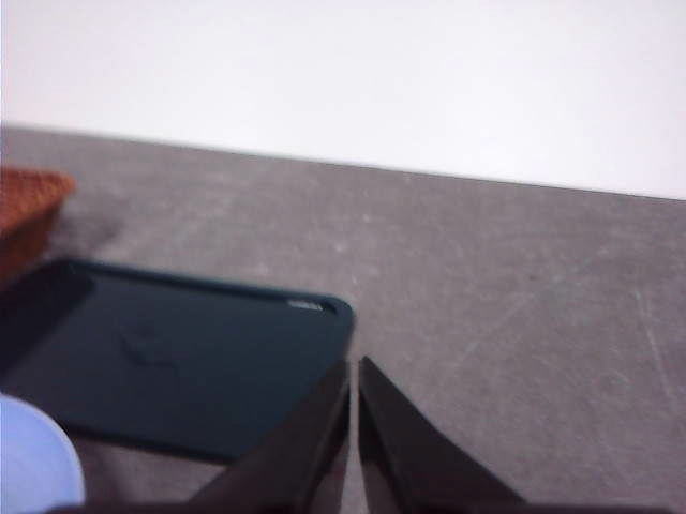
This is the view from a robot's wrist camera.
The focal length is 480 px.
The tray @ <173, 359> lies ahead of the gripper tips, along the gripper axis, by 17.3 cm.
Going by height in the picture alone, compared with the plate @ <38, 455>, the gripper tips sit higher.
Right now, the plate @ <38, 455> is 21.1 cm from the gripper tips.
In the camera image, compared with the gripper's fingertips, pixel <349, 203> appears higher.
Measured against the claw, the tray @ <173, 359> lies left.
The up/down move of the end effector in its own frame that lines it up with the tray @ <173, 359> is 11.0 cm down.
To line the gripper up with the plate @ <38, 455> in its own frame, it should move 15.8 cm left and 11.0 cm down.
